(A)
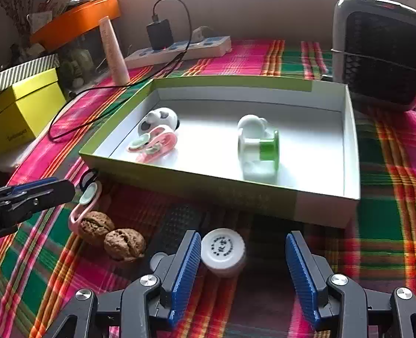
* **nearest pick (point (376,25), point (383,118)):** Point (376,25).
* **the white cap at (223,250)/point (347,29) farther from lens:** Point (347,29).
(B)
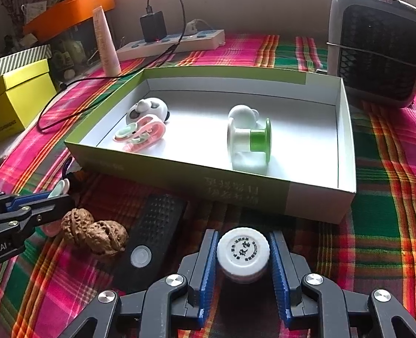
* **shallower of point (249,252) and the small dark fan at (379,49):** Point (249,252).
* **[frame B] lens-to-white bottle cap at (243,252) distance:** 10.5 cm.
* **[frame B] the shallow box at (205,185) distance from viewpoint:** 14.5 cm.
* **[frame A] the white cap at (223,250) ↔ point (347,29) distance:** 24.0 cm.
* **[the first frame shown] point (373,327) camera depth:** 8.1 cm.
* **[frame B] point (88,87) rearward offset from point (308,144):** 20.9 cm.
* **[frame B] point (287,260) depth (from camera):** 8.6 cm.
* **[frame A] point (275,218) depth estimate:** 14.9 cm.
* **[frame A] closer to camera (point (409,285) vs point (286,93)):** Point (409,285).
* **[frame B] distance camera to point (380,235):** 11.2 cm.
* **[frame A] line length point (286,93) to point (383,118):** 11.8 cm.
